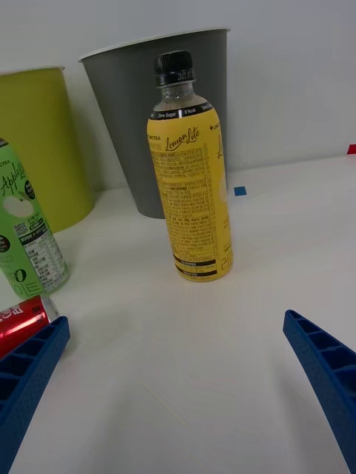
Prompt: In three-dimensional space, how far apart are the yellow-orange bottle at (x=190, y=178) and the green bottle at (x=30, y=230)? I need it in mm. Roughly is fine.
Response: 171

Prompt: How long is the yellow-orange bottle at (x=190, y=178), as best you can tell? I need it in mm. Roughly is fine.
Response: 205

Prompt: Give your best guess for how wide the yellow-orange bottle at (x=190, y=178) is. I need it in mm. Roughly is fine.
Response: 61

